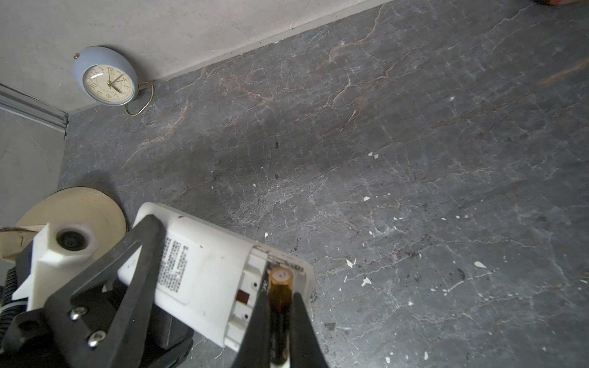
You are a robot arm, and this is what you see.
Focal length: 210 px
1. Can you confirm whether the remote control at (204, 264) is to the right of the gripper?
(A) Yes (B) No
B
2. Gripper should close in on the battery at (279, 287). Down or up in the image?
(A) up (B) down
A
